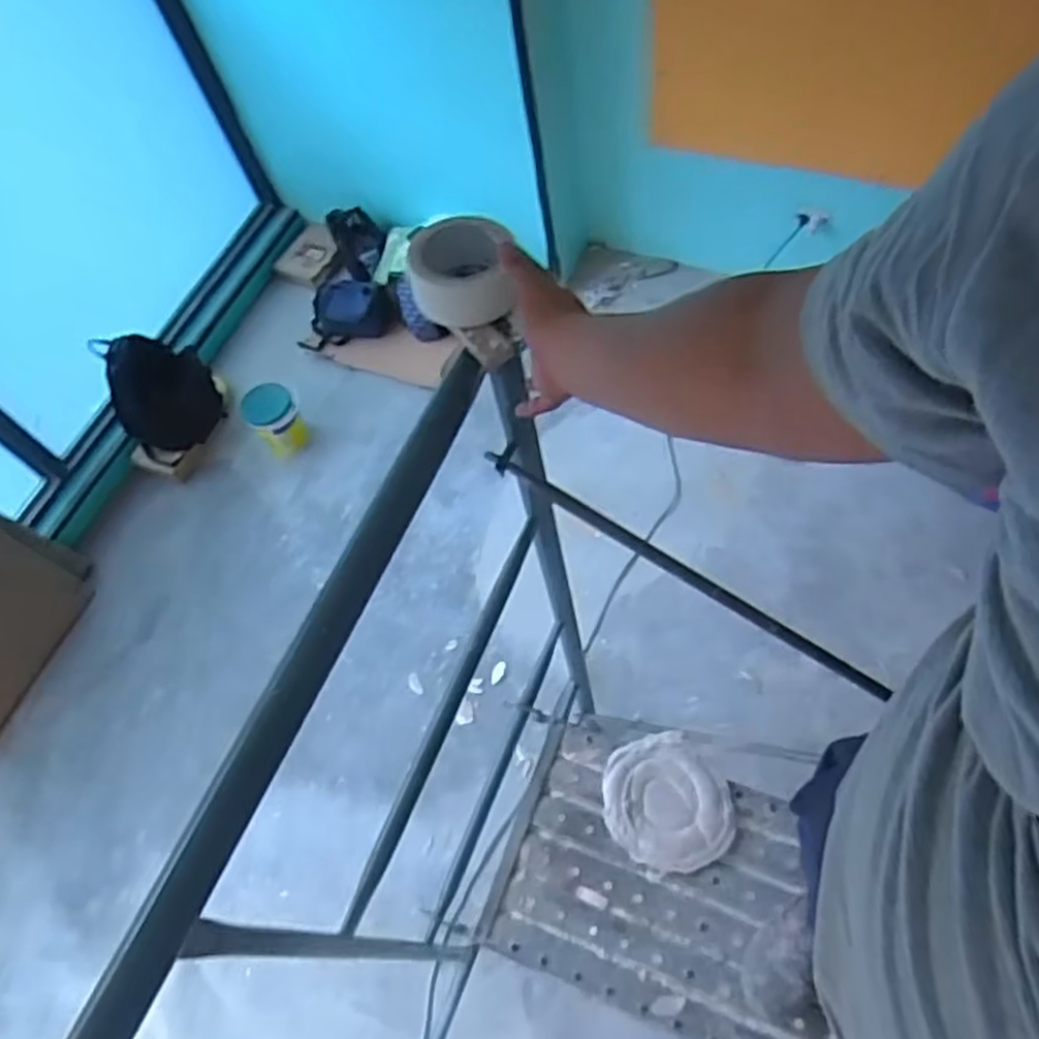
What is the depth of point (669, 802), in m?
1.285
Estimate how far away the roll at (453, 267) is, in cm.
75.6
